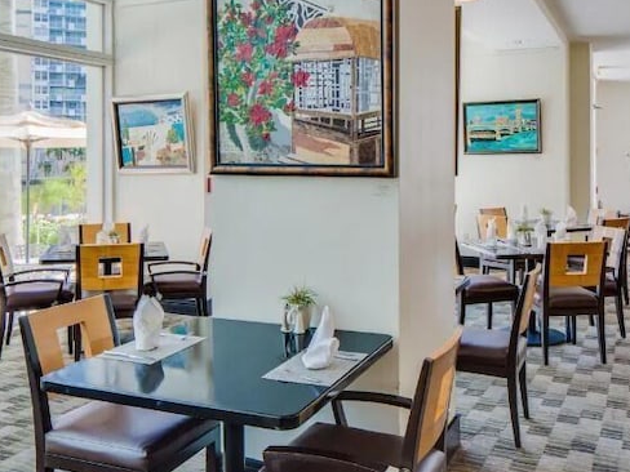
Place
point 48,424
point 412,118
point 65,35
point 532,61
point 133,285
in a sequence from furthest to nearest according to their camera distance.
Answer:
point 532,61 → point 65,35 → point 133,285 → point 412,118 → point 48,424

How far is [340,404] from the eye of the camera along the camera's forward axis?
2.56 m

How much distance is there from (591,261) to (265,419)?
3729 millimetres

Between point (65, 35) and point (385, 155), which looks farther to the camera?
point (65, 35)

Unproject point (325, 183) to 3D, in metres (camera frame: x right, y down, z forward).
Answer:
(0.05, -0.22, 2.90)

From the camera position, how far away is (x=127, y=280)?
5.11 meters

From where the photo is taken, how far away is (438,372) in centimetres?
193

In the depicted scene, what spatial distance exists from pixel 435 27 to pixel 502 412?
228cm

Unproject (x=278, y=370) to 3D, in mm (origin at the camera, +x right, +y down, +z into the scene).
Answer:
(-121, 447, 2276)

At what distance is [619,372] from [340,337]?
296 centimetres

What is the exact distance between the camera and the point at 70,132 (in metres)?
6.93

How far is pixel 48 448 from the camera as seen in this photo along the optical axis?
237cm

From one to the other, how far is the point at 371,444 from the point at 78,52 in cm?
569

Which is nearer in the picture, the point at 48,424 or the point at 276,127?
the point at 48,424

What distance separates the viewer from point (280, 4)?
287 centimetres

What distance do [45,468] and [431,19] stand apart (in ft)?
7.92

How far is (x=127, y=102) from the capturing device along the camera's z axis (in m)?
7.01

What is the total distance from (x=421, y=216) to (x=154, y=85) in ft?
15.5

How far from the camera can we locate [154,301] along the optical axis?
2680 mm

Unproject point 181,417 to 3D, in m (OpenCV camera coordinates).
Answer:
(-0.48, 0.65, 2.46)

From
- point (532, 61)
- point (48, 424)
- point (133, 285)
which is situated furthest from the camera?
point (532, 61)

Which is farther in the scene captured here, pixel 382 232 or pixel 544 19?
pixel 544 19

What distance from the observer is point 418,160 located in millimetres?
2968
